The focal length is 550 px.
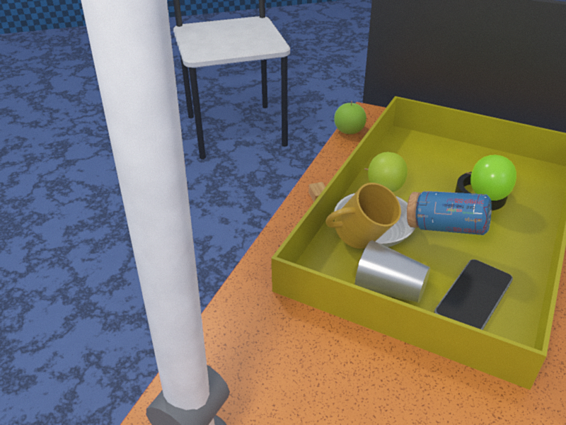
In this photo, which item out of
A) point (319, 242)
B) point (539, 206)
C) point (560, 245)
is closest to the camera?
point (560, 245)

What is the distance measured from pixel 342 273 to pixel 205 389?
1.310 feet

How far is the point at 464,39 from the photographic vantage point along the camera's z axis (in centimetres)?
129.4

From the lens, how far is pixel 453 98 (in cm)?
138.8

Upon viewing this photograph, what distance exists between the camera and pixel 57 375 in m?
1.576

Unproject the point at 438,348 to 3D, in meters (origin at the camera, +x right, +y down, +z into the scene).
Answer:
(0.223, 0.194, 0.787)

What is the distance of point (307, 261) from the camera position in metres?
0.943

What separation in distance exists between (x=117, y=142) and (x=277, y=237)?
0.644 metres

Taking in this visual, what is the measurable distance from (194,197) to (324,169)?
45.38 inches

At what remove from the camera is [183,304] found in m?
0.472

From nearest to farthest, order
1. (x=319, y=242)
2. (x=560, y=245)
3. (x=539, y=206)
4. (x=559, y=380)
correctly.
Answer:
(x=559, y=380), (x=560, y=245), (x=319, y=242), (x=539, y=206)

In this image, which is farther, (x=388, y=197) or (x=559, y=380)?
(x=388, y=197)

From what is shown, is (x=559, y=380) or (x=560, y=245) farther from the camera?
(x=560, y=245)

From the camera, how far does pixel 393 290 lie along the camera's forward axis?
2.730 feet

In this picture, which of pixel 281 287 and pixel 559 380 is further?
pixel 281 287

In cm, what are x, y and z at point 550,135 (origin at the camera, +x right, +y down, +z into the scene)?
(55.5, -15.9, 114.0)

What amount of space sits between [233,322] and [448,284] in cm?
35.4

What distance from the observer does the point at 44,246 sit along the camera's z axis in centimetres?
200.5

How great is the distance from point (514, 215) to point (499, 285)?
0.674 feet

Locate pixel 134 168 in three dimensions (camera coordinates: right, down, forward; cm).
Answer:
(-10.1, -3.0, 37.5)

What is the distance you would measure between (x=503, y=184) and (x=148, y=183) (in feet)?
2.531

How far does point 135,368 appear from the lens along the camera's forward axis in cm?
159.3

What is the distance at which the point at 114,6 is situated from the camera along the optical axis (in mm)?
304
